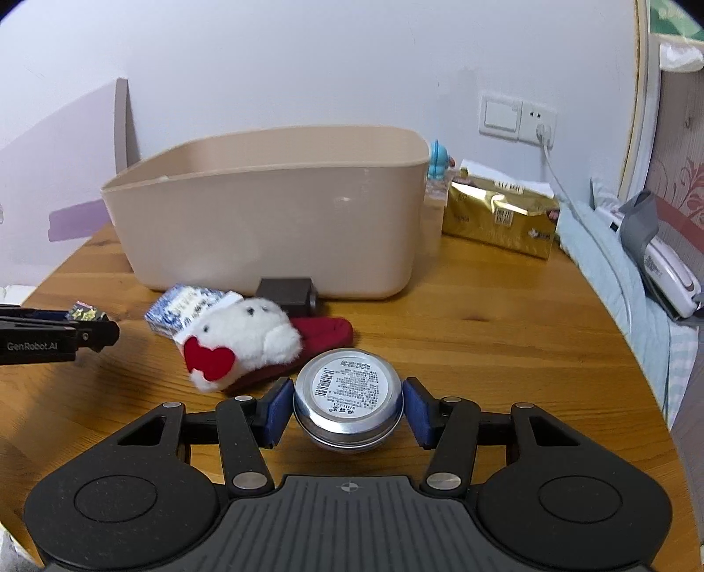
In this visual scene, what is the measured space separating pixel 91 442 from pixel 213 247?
0.584 ft

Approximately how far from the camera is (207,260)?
0.249 m

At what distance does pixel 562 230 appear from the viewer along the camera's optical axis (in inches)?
14.63

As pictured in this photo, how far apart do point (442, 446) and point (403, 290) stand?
22.7cm

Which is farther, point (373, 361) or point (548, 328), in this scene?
point (548, 328)

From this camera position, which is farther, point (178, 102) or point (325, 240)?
point (178, 102)

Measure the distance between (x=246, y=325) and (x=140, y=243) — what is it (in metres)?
0.155

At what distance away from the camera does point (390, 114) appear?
56.4cm

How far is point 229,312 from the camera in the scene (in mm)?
195

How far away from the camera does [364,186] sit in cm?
19.9

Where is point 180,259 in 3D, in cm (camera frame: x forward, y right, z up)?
(25.2, -14.5, 4.2)

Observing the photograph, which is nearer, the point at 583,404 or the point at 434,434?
the point at 434,434

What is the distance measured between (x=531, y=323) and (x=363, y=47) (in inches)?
22.52

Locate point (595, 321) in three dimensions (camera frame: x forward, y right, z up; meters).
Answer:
(0.251, 0.237, -0.012)

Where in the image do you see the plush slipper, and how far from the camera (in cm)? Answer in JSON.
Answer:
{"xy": [247, 348], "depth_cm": 18.2}

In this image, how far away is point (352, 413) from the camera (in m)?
0.123

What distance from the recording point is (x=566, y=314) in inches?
10.27

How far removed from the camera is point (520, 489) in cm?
5.0
